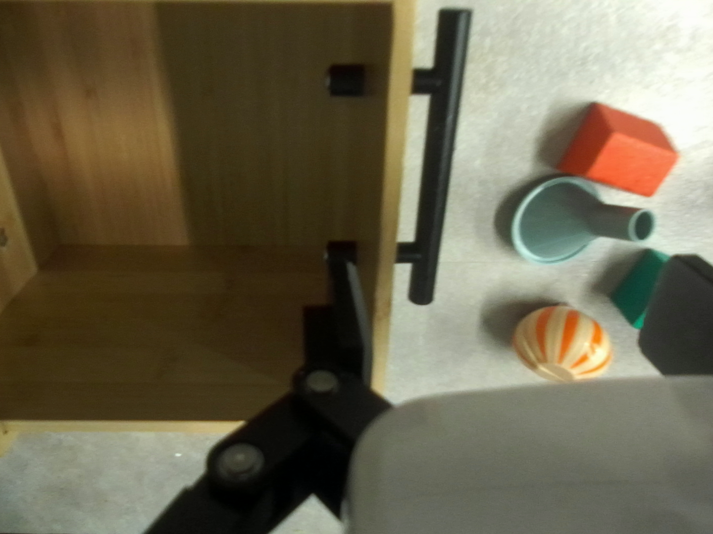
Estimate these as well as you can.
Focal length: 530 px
Question: Along the viewing direction, how far away is the drawer at pixel [134, 336] in cm?
Answer: around 22.8 cm

Question: Along the viewing direction, how far away is the red block at pixel [621, 154] in cm?
Answer: around 27.7 cm

Question: Along the viewing direction, how far away is the striped ball at pixel [563, 343] in cm?
Answer: around 32.1 cm

Question: Along the viewing direction, how far away is the teal funnel at pixel [550, 222] in cm?
Answer: around 31.6 cm

Question: Along the viewing direction, how far away is point [215, 257] in cm?
Answer: around 28.7 cm

Question: Along the viewing direction, how far away is point [278, 280] in cm?
Answer: around 27.0 cm

